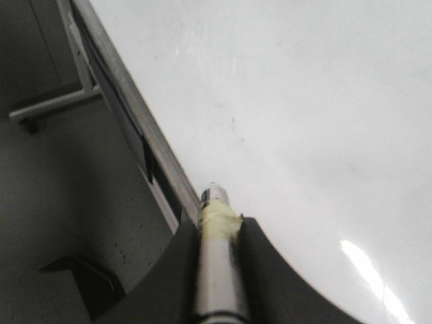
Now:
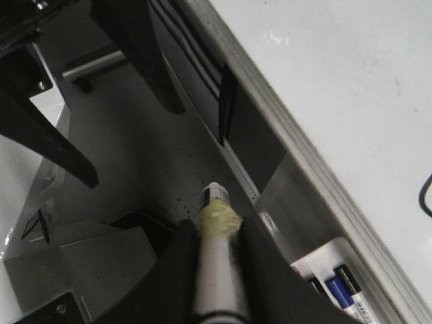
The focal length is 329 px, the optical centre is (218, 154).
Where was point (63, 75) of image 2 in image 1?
[10, 115]
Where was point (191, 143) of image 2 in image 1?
[133, 187]
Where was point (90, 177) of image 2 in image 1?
moved
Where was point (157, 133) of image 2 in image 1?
[100, 176]
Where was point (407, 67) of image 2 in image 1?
[239, 109]
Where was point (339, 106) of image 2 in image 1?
[199, 136]
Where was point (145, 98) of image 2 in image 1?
[92, 142]
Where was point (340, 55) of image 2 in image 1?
[200, 99]
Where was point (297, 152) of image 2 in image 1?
[170, 170]
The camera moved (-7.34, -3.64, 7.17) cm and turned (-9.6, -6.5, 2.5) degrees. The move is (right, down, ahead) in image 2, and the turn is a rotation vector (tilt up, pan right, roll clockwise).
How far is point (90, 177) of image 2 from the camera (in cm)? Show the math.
Same point in image 1: it moved, so can't triangulate
Depth ≈ 16.4 cm
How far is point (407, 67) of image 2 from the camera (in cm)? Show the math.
Same point in image 1: (239, 109)
Lens distortion: small
Without the rotation = (239, 109) rotated by (9.6, 6.5, -2.5) degrees = (275, 48)
Shift in x = 275 - 407 = -132 px
Pixels from centre = 275 - 218 = 57 px
Depth = (focal length × move right - pixels from centre × move ahead) / shift = (329 × (-7.34) - 57 × 7.17) / (-132) = (-2414.86 - 408.69) / (-132) = -2823.55 / (-132) = 21.4 cm
